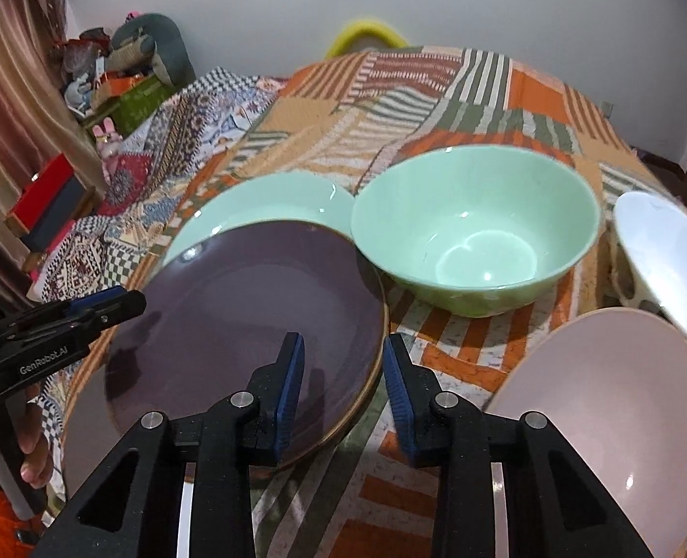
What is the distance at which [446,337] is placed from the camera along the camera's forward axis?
0.151m

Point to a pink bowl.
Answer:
(607, 411)

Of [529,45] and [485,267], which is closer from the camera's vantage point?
[485,267]

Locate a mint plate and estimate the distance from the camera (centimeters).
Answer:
[261, 206], 26.6 centimeters

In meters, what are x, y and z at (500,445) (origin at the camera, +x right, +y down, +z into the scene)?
(0.042, 0.045, 0.064)

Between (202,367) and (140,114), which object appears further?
(140,114)

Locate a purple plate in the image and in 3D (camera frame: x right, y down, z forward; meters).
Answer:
(251, 308), at (-0.059, 0.019, 0.188)

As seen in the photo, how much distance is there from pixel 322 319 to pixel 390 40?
1346 mm

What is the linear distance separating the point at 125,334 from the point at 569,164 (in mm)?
400

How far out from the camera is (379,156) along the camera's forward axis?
272 millimetres

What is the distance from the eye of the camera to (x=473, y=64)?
0.438 m

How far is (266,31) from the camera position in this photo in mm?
1000

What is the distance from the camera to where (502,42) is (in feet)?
2.857

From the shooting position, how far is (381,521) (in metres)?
0.107

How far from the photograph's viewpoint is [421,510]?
4.23 inches

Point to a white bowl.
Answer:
(676, 269)

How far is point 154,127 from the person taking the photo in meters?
0.643

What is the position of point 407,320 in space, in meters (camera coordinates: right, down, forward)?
(0.035, 0.023, 0.162)

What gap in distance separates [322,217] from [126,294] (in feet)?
0.540

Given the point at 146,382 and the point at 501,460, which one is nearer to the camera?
the point at 501,460

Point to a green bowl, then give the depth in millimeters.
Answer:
(476, 240), 192 millimeters

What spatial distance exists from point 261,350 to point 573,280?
0.199 meters
